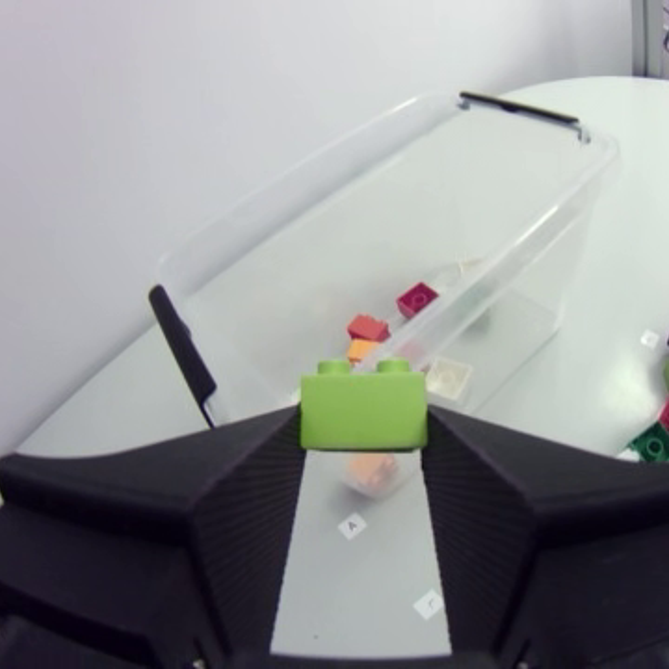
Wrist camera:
(1) the lime brick how wide
Solution: 20 millimeters
(2) length the lime brick please
1. 92 millimeters
2. 65 millimeters
3. 45 millimeters
4. 32 millimeters
Solution: 4
(3) Tell me which of the container and the lime brick sits nearer to the lens.
1. the container
2. the lime brick
Solution: 2
